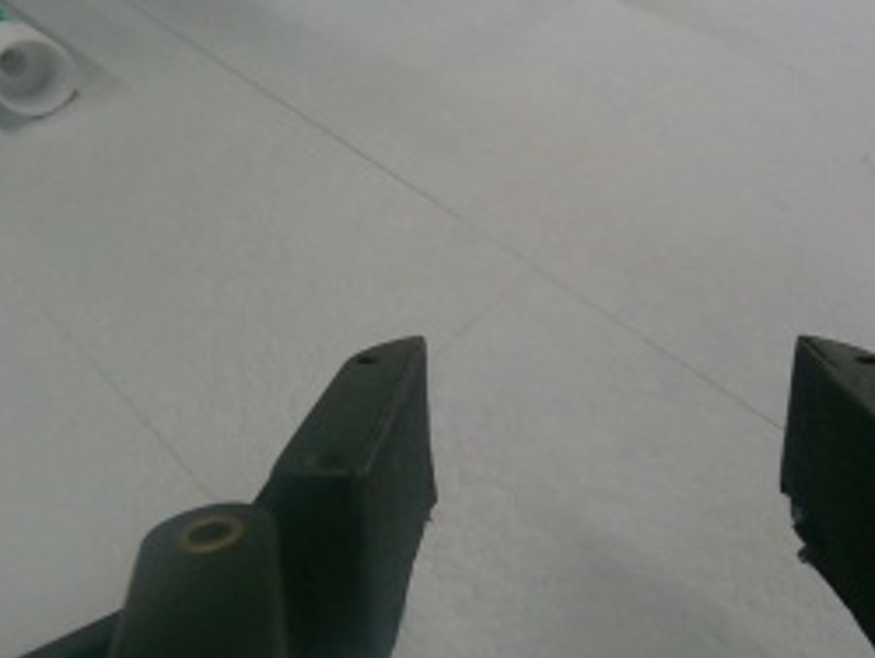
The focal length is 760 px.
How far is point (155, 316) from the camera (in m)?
0.194
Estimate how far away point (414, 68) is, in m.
0.246
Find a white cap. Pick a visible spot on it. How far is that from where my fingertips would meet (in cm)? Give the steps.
Where the fingertips would meet: pixel (601, 397), depth ≈ 11.2 cm
White cap: pixel (26, 71), depth ≈ 23.6 cm
Ahead = object depth − fingertip depth = 23.6 − 11.2 = 12.4 cm
Right of the fingertips ≈ -17.0 cm
Down from the fingertips ≈ -9.4 cm
Straight-line distance = √(ahead² + right² + down²) = √(12.4² + (-17.0)² + (-9.4)²) = 23.0 cm
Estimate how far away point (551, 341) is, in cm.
18.3
